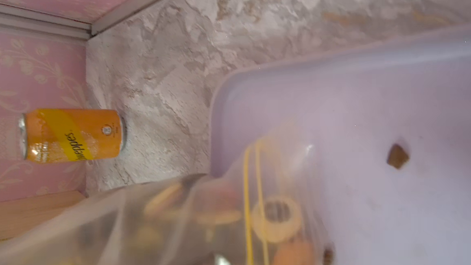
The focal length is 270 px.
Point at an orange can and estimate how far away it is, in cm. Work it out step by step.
Location: (64, 134)
Opposite edges: (71, 109), (71, 160)
Size in the image = 160 − 109 = 51 px
Physical size ≈ 6.2 cm
Distance = focal length × physical size / size in the image = 270 × 6.2 / 51 = 32.8 cm
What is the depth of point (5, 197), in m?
0.528
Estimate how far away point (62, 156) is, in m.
0.343
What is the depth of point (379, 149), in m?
0.135
